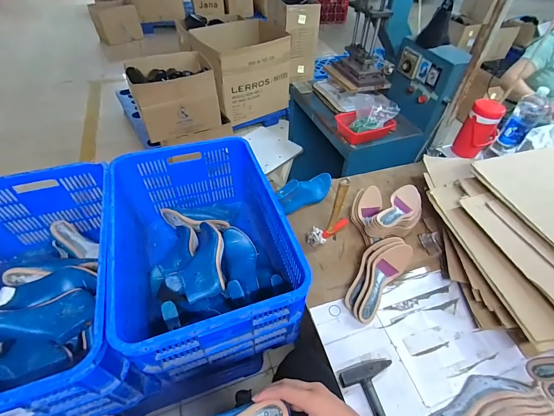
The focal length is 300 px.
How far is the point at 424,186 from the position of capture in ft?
3.368

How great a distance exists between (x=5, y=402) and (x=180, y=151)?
71.8 cm

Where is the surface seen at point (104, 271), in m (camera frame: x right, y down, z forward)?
(-0.371, 0.138, 0.681)

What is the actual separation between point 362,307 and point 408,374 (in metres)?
0.174

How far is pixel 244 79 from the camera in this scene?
2.329m

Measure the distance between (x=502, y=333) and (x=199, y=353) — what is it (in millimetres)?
747

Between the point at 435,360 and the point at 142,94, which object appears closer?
the point at 435,360

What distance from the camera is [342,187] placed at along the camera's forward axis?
0.769 metres

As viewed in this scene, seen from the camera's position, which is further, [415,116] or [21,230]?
[415,116]

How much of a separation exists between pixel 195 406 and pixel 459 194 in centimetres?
134.9

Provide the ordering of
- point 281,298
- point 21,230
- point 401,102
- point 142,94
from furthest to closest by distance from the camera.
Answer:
point 142,94 → point 401,102 → point 21,230 → point 281,298

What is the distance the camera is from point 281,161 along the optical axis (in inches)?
58.89

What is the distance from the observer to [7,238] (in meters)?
1.015

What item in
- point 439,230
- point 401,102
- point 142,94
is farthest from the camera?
point 142,94

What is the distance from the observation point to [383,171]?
46.15 inches

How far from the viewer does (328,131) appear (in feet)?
4.173

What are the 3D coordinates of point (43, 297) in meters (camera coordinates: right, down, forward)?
(-0.589, 0.226, 0.806)

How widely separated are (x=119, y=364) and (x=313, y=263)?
20.42 inches

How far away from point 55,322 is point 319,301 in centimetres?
63.3

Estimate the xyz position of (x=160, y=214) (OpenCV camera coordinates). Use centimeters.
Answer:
(-42.2, 2.1, 113.6)

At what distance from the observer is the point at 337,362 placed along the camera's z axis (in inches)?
27.22

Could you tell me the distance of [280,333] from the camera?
2.718 feet

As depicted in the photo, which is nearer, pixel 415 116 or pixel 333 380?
pixel 333 380
